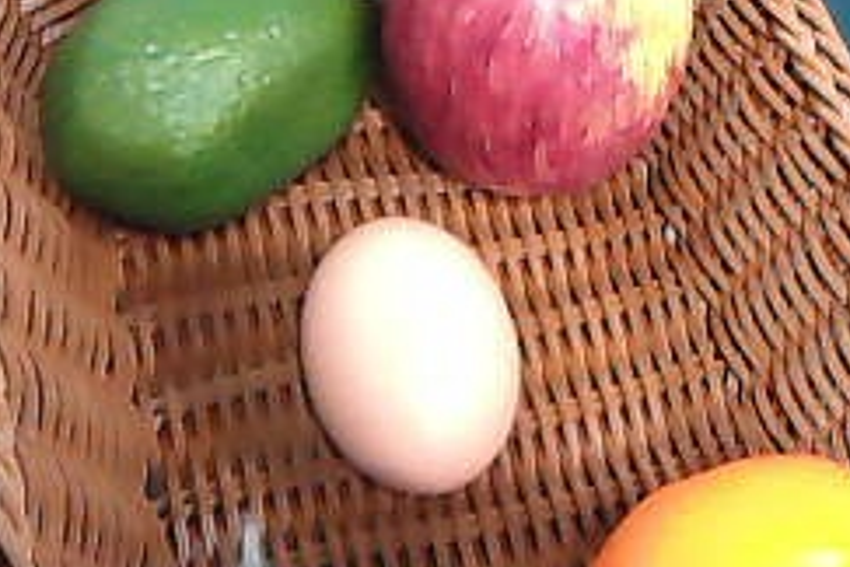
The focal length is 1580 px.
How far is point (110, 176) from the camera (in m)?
0.330
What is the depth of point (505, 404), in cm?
31.6
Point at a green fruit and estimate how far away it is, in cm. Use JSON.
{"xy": [211, 75], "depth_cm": 32.9}
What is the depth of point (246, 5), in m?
0.336
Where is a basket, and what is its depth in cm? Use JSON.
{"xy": [764, 288], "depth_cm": 35.9}
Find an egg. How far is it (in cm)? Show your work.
Position in the image: (404, 320)
Edge pixels: (411, 222), (411, 491)
Apparent span = 491 − 222 = 269 px
Physical span ≈ 5.5 cm
Distance from the camera = focal length × physical span / apparent span = 1580 × 5.5 / 269 = 32.3 cm
